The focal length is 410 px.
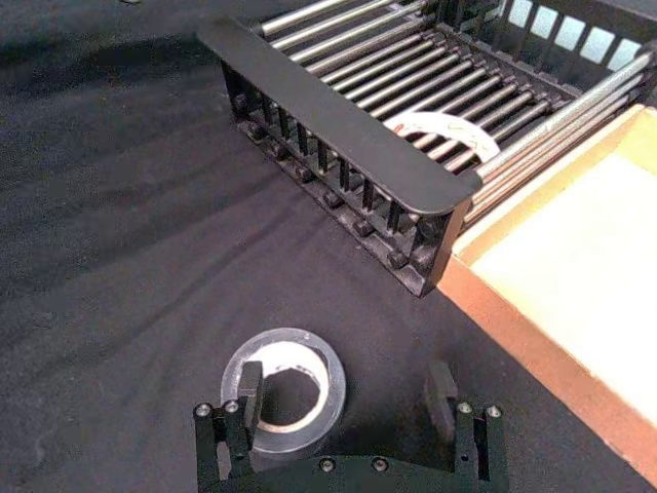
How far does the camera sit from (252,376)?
17.3cm

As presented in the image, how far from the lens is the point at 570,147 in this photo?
0.26 meters

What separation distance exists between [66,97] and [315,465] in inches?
16.29

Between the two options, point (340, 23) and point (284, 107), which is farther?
point (340, 23)

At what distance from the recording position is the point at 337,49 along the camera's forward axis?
360mm

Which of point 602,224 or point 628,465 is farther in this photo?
point 602,224

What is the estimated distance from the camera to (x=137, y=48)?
1.396 feet

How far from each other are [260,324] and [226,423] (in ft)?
0.28

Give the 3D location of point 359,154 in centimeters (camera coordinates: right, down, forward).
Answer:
(1.4, -4.6, 19.1)

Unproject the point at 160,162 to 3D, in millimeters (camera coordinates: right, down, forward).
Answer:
(-136, -72, 321)

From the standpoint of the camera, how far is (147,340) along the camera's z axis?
0.23 metres

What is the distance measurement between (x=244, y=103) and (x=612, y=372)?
305 millimetres

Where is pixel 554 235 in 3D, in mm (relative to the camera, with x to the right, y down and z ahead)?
(148, -11, 266)

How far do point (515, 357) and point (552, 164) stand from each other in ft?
0.41

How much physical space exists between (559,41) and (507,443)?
0.38m

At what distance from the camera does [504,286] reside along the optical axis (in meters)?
0.25

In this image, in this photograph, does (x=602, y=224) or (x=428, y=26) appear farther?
(x=428, y=26)

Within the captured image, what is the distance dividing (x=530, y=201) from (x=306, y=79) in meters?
0.15

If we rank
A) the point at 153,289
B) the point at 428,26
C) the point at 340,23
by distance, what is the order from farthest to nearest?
1. the point at 428,26
2. the point at 340,23
3. the point at 153,289

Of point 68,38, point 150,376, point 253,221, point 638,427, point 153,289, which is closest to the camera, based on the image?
point 638,427

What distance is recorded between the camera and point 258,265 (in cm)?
26.1

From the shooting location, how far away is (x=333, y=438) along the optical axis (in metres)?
0.20

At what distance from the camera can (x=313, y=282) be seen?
253 millimetres
